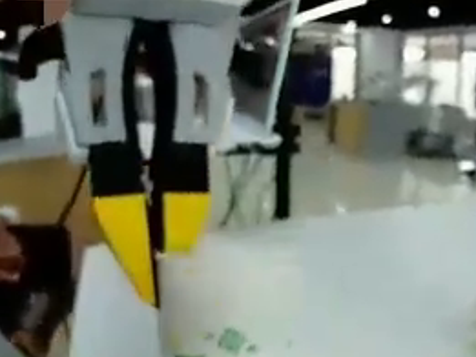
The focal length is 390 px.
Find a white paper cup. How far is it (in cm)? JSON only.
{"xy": [230, 297], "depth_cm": 13.8}
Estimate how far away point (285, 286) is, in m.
0.14
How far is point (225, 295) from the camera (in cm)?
13.8
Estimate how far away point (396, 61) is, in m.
4.85
